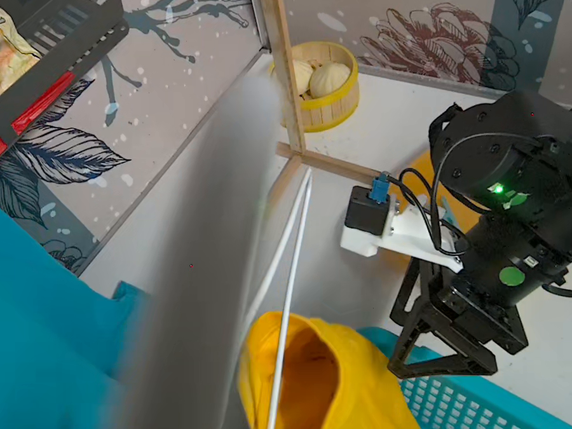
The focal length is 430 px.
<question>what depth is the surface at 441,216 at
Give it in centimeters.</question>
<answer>Depth: 38.0 cm.</answer>
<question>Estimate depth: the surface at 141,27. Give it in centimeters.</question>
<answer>Its depth is about 70.0 cm.</answer>
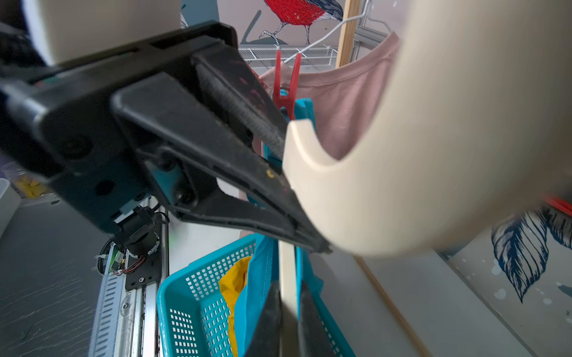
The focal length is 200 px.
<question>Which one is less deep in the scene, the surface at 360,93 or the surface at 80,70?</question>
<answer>The surface at 80,70.</answer>
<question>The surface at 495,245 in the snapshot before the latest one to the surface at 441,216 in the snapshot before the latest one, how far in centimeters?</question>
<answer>~4.5 cm</answer>
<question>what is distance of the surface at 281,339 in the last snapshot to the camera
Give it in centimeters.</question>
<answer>About 6.9 cm from the camera.</answer>
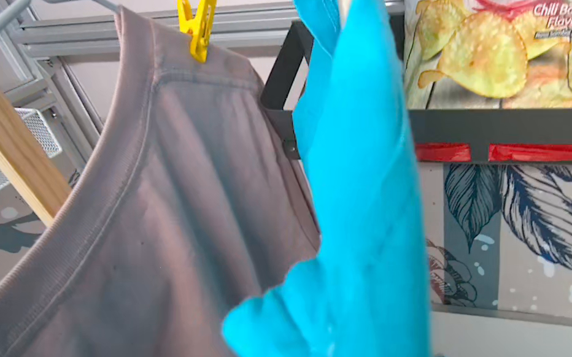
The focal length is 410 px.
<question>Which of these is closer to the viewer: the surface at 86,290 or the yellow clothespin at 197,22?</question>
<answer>The nearer one is the surface at 86,290.</answer>
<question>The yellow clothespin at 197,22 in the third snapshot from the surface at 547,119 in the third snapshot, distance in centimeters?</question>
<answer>I get 26.5 cm.</answer>
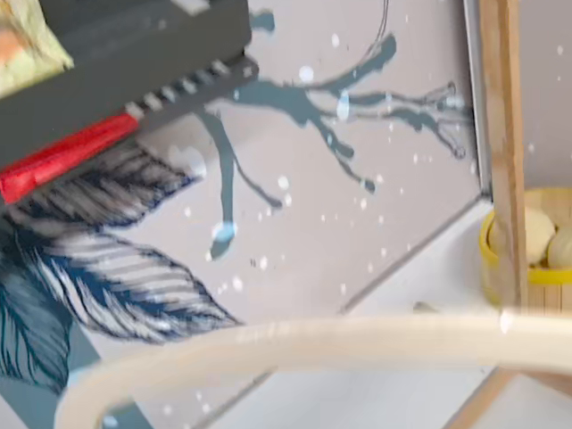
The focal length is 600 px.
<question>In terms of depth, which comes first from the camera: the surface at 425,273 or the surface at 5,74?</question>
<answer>the surface at 5,74</answer>
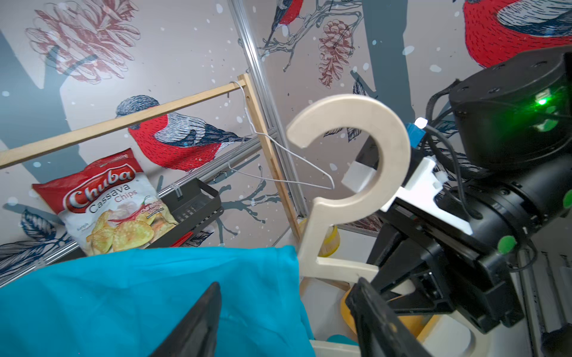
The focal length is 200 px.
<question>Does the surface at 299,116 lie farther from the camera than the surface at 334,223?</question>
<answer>no</answer>
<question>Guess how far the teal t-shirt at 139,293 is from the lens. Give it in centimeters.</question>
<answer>About 14.0 cm from the camera.</answer>
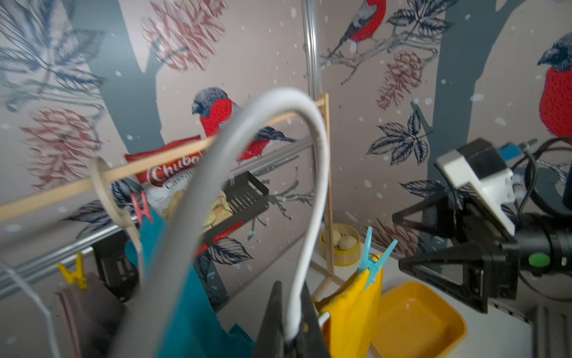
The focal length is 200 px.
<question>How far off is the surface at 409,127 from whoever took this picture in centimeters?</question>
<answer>I'd say 64.4 cm.</answer>
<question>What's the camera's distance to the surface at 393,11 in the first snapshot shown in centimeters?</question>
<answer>That's 80.4 cm.</answer>
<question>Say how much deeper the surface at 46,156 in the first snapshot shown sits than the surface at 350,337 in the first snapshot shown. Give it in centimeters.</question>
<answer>The surface at 46,156 in the first snapshot shown is farther by 21.7 cm.</answer>
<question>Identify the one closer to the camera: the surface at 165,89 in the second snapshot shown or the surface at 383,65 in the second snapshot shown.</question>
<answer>The surface at 165,89 in the second snapshot shown, by the look of it.</answer>
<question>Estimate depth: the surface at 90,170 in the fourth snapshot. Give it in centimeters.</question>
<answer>Looks like 59.0 cm.</answer>
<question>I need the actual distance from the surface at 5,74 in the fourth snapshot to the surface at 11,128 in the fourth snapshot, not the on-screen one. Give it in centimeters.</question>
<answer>Roughly 2.8 cm.</answer>
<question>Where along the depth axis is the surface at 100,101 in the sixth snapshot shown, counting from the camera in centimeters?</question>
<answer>43.6 cm from the camera.</answer>
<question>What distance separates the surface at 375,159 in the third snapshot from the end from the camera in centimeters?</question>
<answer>About 78.8 cm.</answer>
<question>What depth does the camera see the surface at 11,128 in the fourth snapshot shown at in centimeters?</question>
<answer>36.7 cm.</answer>
